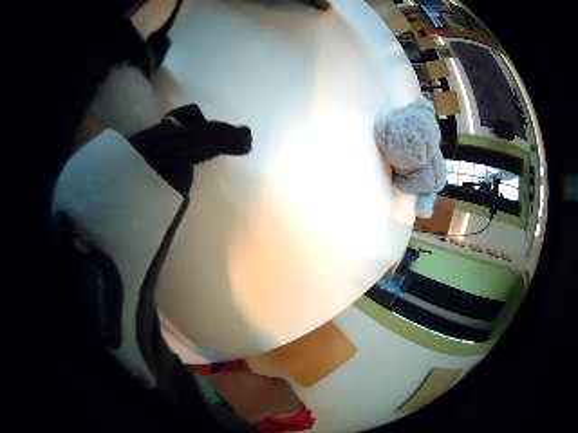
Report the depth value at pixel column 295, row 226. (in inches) 3.5
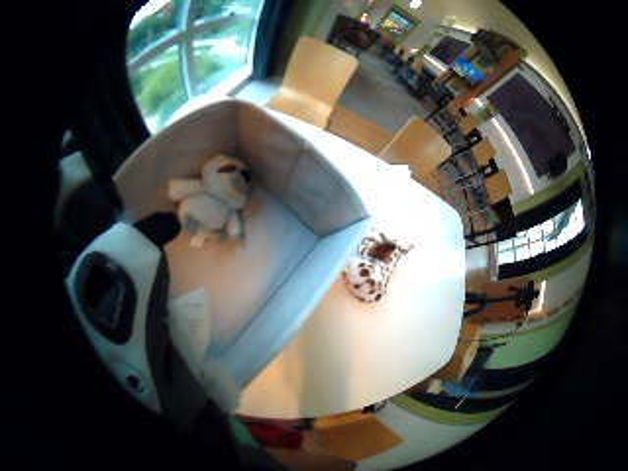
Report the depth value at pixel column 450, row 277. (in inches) 16.1
